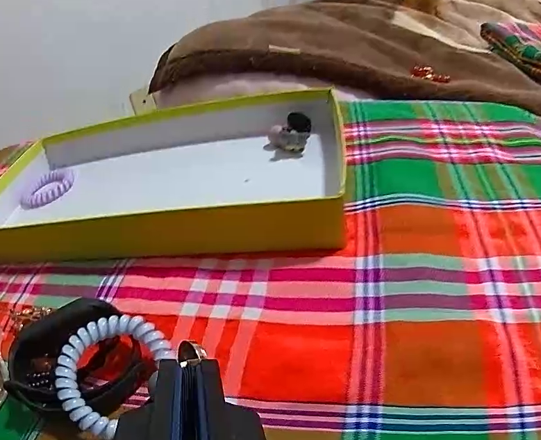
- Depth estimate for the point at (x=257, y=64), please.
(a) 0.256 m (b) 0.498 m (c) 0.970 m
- (b)
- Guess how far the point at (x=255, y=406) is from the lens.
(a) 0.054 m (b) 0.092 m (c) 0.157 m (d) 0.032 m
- (c)
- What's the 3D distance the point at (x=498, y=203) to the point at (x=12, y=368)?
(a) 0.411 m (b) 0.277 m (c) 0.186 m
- (b)
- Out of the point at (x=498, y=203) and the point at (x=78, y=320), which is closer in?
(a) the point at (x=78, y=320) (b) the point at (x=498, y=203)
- (a)
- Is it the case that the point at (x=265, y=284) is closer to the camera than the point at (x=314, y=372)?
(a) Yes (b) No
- (b)
